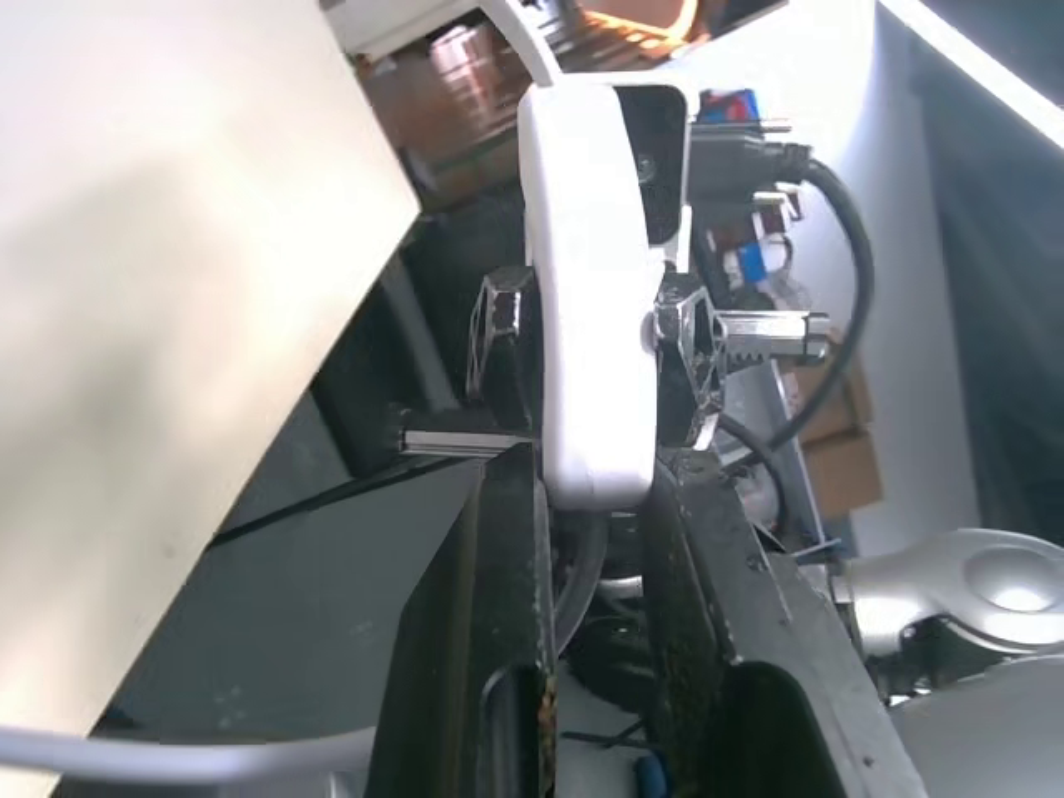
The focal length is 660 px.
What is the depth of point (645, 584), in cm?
8.3
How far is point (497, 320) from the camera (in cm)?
9.5
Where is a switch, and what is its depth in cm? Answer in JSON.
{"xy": [591, 300], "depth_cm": 8.4}
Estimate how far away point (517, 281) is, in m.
0.097
